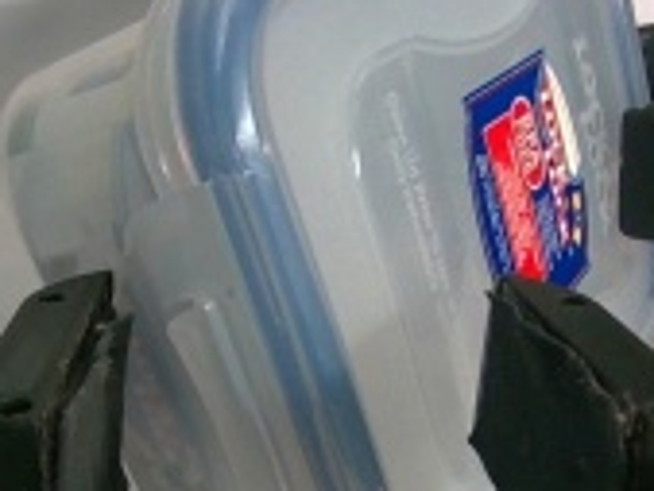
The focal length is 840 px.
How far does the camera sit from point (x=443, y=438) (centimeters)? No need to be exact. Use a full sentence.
Point (x=443, y=438) lies at roughly 10 cm from the camera.

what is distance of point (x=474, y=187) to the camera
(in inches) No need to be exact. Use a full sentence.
Point (x=474, y=187) is at a depth of 4 in.

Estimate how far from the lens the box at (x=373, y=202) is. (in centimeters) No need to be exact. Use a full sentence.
The box at (x=373, y=202) lies at roughly 9 cm from the camera.

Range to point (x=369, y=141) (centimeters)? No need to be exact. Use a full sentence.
From where the picture was taken, point (x=369, y=141) is about 9 cm away.

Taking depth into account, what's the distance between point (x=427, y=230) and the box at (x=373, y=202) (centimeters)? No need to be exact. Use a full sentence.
Between point (x=427, y=230) and the box at (x=373, y=202), the distance is 1 cm.

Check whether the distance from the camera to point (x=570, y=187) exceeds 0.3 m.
No.

